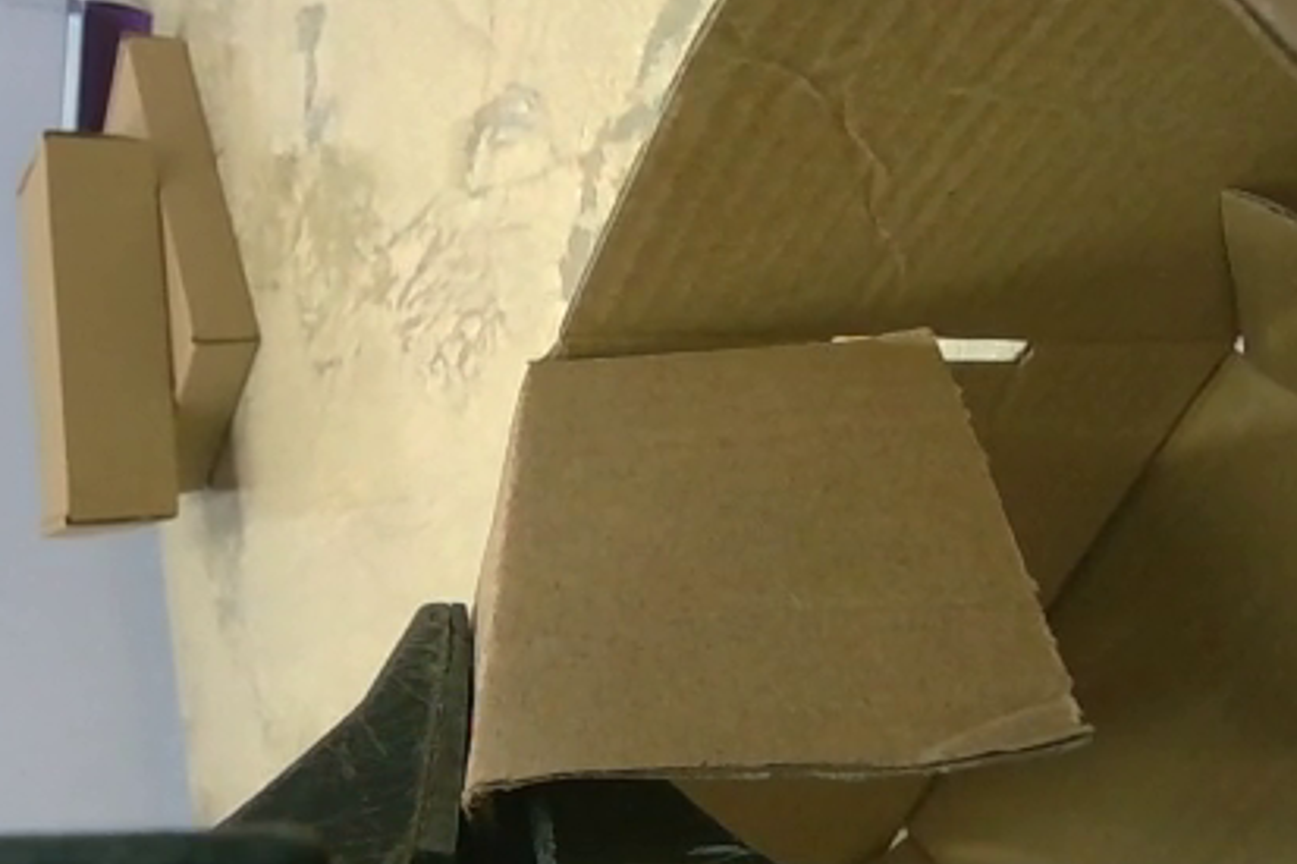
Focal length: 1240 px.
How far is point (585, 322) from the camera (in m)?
0.12
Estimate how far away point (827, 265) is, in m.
0.12
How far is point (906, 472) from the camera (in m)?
0.10
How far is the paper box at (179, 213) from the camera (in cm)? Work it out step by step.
Real span ≈ 21.4 cm
Edges: (143, 38), (225, 435)
Apparent span = √((225 − 143)² + (435 − 38)²) = 405 px
Distance from the camera = focal length × real span / apparent span = 1240 × 21.4 / 405 = 65.5 cm
